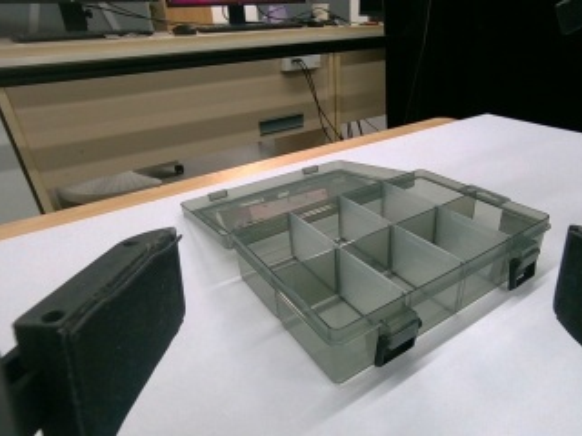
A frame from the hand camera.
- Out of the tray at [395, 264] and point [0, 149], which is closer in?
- The tray at [395, 264].
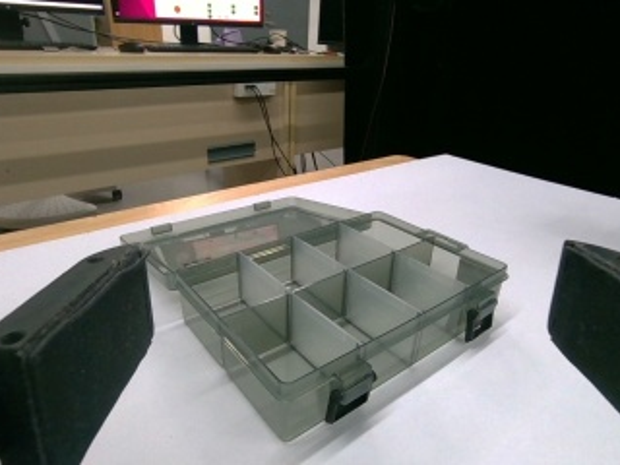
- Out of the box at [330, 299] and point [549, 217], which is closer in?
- The box at [330, 299].
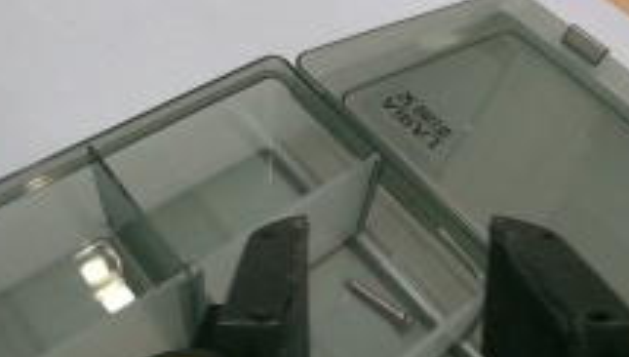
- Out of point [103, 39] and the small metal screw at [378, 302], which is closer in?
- The small metal screw at [378, 302].
